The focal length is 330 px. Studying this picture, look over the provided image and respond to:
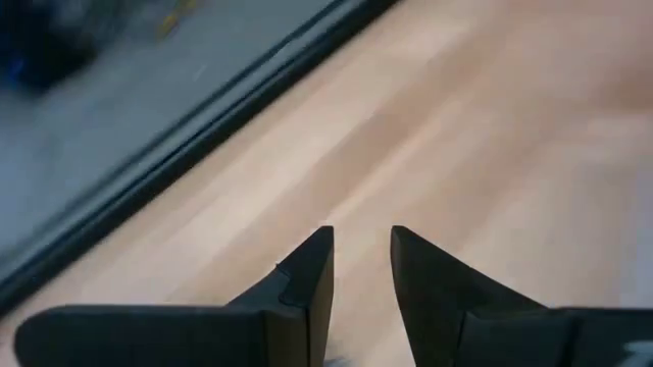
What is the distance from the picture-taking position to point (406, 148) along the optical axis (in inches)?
12.43

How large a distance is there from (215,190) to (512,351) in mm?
324

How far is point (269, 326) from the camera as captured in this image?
0.042 meters

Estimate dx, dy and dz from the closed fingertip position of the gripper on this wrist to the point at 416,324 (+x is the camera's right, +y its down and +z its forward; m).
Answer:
(0.011, 0.014, -0.030)

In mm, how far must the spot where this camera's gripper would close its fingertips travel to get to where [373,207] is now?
181

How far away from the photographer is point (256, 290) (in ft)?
0.213

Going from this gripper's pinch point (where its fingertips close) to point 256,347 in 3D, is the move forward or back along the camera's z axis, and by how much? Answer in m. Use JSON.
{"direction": "back", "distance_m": 0.072}

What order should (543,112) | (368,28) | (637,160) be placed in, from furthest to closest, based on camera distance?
(368,28) → (543,112) → (637,160)

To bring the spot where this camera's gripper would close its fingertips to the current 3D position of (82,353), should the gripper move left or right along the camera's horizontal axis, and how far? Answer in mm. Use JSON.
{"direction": "left", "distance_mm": 38}

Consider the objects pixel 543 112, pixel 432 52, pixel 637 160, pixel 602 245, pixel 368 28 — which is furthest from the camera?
pixel 368 28

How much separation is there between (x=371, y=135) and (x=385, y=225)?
0.336 feet

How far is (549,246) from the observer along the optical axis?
24.0 cm

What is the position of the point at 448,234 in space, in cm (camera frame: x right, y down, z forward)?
(9.4, 3.8, 26.1)

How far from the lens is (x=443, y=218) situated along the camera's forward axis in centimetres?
26.8

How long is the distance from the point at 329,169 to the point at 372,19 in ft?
0.820

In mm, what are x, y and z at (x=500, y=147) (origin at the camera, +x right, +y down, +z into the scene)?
(154, -35, 295)

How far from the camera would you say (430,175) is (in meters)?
0.294

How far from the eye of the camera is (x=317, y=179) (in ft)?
1.038

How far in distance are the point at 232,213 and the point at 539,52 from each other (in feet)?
1.187

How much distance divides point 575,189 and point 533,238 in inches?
2.28

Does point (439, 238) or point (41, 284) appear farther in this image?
point (41, 284)

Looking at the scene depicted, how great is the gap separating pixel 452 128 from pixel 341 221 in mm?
141

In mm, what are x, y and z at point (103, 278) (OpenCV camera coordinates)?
(-209, 85, 303)

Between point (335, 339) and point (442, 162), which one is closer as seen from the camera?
point (335, 339)

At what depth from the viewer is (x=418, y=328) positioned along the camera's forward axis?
0.079 meters

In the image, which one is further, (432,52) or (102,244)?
(432,52)

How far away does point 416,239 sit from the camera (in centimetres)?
9.4
